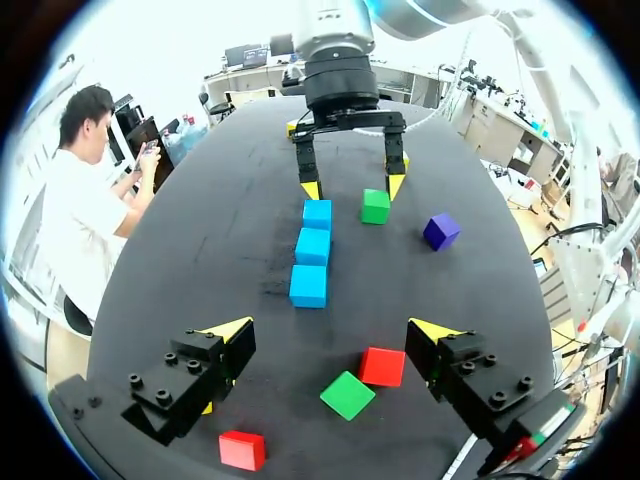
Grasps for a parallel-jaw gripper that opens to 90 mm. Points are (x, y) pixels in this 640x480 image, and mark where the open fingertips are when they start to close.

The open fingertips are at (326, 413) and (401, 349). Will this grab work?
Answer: Yes

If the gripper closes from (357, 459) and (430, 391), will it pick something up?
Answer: No

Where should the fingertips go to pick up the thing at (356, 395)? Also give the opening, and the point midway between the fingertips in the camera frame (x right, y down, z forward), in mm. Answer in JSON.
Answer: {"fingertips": [[345, 348], [372, 415]], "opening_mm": 68, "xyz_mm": [25, 117, 148]}

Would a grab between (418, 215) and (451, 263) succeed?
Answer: Yes

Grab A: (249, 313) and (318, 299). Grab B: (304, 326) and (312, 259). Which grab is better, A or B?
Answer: B

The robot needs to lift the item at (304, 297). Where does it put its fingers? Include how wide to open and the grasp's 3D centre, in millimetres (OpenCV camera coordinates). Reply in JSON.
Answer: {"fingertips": [[283, 289], [337, 291]], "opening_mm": 52, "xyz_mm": [-19, 45, 198]}

